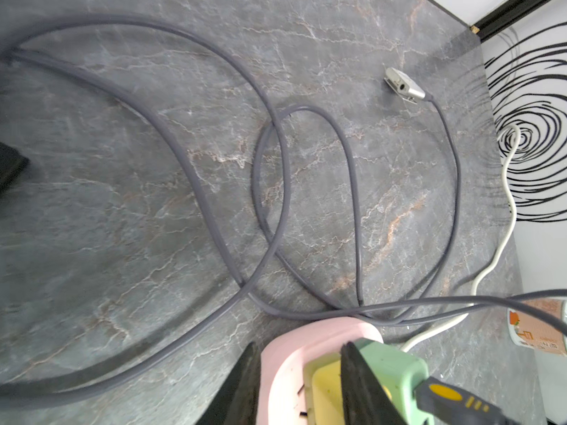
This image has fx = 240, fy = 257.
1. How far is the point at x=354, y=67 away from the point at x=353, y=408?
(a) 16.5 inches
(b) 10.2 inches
b
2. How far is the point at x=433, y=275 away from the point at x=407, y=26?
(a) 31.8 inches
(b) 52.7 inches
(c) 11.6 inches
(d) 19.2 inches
c
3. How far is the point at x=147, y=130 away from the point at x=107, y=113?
0.7 inches
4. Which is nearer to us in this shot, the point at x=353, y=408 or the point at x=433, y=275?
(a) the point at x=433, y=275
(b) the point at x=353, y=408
b
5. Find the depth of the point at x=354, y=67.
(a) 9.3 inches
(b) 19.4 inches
a
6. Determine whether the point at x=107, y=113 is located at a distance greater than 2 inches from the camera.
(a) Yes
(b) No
a
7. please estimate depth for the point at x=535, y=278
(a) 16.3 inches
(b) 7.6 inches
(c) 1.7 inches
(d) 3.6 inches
a
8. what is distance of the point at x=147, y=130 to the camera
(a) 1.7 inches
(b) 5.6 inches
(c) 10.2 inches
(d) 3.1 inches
b
